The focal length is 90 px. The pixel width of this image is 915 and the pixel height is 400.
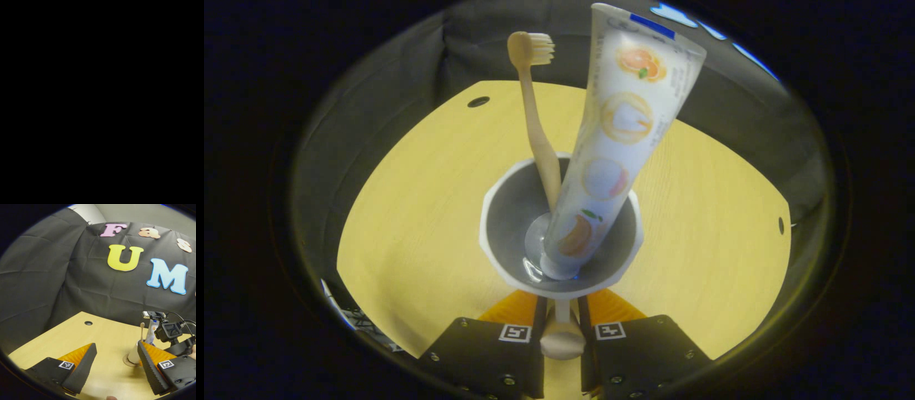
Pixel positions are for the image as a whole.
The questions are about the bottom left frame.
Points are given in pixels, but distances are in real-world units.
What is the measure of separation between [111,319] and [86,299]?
0.368 metres

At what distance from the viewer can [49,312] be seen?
958mm

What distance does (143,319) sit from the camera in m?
0.755

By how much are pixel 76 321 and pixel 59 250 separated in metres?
0.935

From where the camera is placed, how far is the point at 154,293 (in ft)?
2.274

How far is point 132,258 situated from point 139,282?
298 mm

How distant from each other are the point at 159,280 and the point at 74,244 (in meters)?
1.194

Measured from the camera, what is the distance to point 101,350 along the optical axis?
388mm

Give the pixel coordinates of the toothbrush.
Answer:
[142,327]

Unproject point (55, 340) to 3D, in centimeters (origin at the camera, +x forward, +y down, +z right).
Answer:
(39.9, 23.3, -24.8)

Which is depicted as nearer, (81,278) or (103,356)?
(103,356)

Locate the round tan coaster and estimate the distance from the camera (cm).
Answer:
(127, 362), 29.5 cm

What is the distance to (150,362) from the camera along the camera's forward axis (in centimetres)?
6.2

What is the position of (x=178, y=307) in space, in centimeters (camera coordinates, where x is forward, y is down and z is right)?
(58.6, 5.8, 78.3)

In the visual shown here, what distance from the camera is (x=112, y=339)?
50.2 cm

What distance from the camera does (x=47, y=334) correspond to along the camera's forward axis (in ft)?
1.399

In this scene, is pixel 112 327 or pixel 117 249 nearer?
pixel 112 327

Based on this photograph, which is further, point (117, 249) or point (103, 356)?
point (117, 249)

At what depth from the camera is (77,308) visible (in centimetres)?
102.2
